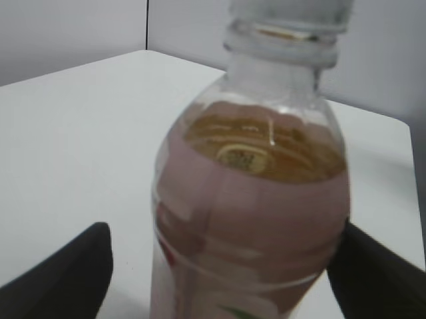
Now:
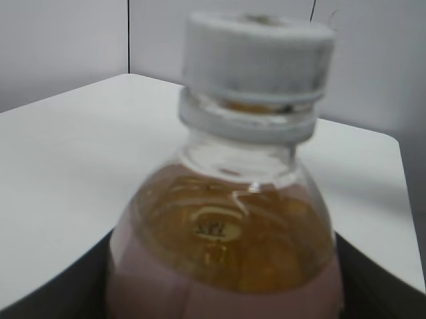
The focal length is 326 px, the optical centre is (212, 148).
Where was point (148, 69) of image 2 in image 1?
[166, 46]
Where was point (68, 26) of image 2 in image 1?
out of view
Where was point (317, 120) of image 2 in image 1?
[331, 103]
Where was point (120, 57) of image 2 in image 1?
[138, 33]
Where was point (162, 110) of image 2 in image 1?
[179, 86]
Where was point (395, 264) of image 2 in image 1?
[397, 235]
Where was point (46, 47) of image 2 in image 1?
[69, 19]
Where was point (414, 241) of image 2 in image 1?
[417, 217]
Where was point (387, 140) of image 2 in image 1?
[398, 125]
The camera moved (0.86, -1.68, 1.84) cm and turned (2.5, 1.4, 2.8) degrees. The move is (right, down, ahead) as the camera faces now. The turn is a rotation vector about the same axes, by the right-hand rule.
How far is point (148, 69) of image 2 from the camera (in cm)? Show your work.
In image 1: (166, 46)
Lens distortion: small
With the camera's turn undone = (166, 46) rotated by (-2.5, -1.4, -2.8) degrees = (154, 64)
Disparity in x = 154 - 148 = 6 px, too small to triangulate
Estimated depth ~ 75.9 cm
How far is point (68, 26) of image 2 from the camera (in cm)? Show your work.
In image 1: out of view, so can't triangulate
Estimated depth ~ 62.8 cm
